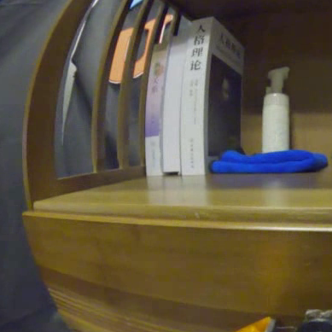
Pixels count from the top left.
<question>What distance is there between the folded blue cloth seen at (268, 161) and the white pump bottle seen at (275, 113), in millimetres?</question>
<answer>132 mm.</answer>
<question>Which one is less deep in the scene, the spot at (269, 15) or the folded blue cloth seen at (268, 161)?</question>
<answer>The folded blue cloth seen at (268, 161).</answer>
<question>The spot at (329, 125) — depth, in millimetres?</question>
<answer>462 mm.</answer>
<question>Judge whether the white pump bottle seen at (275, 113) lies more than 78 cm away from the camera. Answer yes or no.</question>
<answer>No.</answer>
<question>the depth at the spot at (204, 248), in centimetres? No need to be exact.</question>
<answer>14 cm.</answer>
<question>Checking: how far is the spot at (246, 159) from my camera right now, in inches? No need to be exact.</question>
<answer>16 in.</answer>
